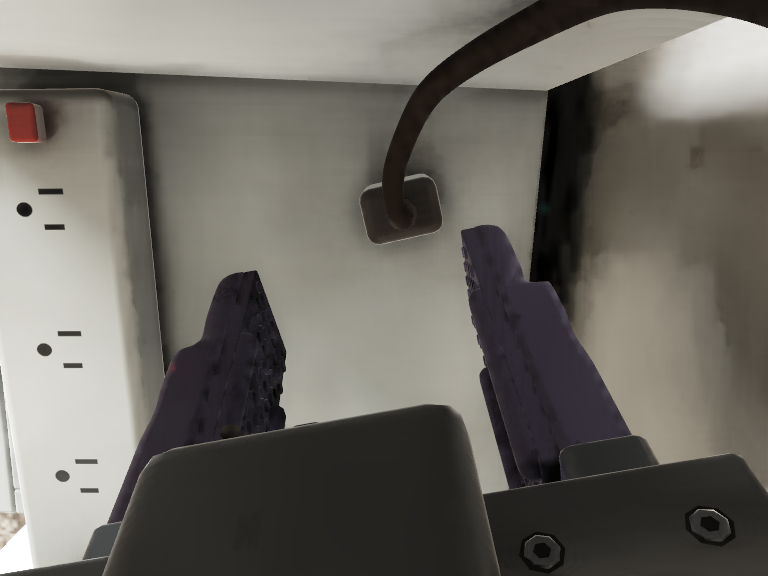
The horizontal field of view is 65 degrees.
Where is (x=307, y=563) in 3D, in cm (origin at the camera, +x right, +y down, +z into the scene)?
(-0.6, 2.0, 4.4)

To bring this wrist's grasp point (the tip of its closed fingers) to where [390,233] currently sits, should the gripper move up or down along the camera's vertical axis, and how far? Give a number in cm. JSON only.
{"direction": "up", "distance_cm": 2.0}

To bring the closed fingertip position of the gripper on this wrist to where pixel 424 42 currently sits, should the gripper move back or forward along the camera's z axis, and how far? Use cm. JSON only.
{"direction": "back", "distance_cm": 2.6}

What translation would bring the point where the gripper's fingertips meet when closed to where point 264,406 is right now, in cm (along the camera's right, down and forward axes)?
(-2.3, 2.5, -2.2)

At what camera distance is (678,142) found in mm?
158

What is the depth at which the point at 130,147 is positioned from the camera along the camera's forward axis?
21.2cm

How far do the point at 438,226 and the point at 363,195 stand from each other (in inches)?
1.05

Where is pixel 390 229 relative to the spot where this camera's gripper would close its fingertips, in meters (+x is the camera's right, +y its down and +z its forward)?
(0.006, -0.021, 0.038)

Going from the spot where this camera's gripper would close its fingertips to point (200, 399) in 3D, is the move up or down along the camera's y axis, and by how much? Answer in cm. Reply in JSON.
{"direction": "down", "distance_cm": 1.9}

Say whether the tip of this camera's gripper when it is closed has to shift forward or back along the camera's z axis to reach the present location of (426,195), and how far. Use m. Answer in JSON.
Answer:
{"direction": "forward", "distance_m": 0.035}

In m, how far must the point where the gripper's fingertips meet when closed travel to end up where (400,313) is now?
0.08

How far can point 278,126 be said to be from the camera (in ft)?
0.73

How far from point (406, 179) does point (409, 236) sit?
0.064 ft

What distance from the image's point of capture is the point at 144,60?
0.599 feet

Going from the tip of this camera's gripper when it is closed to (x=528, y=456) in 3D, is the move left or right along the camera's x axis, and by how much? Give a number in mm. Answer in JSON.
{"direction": "right", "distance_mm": 25}

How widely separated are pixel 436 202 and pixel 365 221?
0.95 inches

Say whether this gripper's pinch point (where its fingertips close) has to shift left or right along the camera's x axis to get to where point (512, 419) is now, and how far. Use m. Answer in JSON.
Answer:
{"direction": "right", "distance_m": 0.024}

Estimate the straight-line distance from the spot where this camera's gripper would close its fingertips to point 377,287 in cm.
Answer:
7.7

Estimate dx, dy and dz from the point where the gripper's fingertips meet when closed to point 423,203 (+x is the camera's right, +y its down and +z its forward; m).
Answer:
(0.017, -0.029, 0.036)

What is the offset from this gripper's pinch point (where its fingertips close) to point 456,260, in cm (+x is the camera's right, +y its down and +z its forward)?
(3.2, -1.2, 7.4)
